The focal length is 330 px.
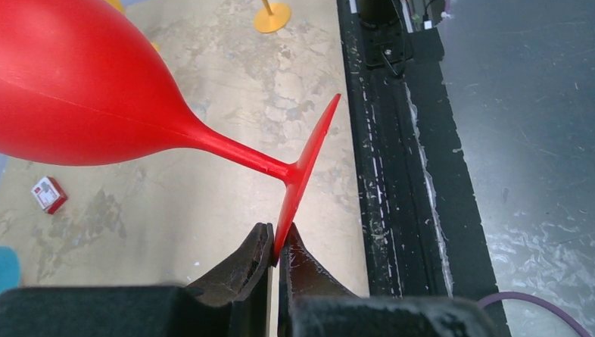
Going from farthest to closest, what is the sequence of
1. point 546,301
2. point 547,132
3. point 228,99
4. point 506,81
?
point 228,99 > point 506,81 > point 547,132 > point 546,301

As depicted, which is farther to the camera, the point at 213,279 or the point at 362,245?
the point at 362,245

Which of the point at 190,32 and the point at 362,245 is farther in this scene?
the point at 190,32

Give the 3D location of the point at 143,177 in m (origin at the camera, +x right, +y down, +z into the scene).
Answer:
(-0.258, 0.015, 0.540)

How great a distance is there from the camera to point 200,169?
515 mm

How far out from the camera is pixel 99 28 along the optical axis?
0.117 meters

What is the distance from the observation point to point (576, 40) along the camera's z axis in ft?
1.391

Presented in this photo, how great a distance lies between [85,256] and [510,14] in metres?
0.735

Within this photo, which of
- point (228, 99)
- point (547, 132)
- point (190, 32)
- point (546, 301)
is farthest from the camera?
point (190, 32)

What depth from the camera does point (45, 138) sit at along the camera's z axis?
11.6 cm

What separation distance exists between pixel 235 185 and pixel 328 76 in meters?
0.228

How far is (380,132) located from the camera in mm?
454

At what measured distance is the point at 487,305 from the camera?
1.078 ft

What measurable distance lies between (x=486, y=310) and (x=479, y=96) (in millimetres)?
264

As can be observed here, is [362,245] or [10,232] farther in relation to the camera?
[10,232]

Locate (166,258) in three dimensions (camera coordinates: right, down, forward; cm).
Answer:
(-19.1, 13.1, 46.5)

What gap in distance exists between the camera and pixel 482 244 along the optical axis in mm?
357

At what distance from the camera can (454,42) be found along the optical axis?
18.66 inches

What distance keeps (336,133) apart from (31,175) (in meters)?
0.596

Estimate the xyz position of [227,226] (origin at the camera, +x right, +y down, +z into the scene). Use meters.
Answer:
(-0.100, 0.082, 0.461)

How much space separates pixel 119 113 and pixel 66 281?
52.2 cm

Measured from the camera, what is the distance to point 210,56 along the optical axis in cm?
62.1

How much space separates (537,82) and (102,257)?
0.661 meters
